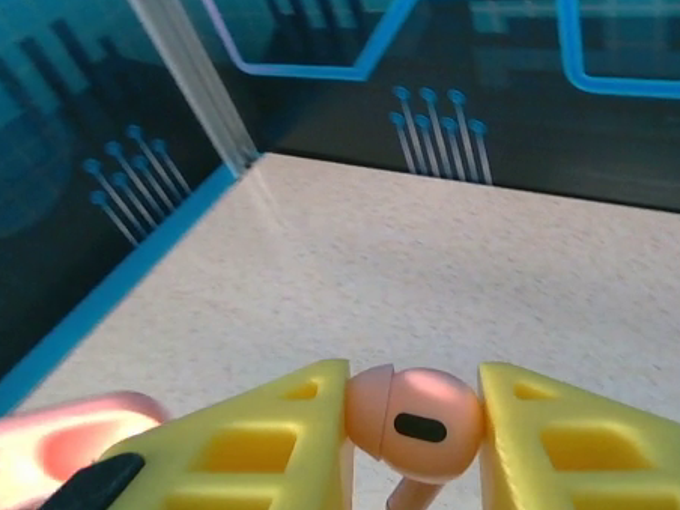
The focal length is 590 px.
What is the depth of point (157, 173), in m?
0.846
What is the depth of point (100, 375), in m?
0.650
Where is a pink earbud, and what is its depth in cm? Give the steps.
Location: (415, 418)
Endpoints: (388, 365), (446, 482)
Span in the image = √((446 − 388)² + (482 − 365)²) = 131 px
Physical span ≈ 1.8 cm
Depth = focal length × physical span ÷ span in the image = 590 × 1.8 ÷ 131 = 8.1 cm
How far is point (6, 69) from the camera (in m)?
0.665
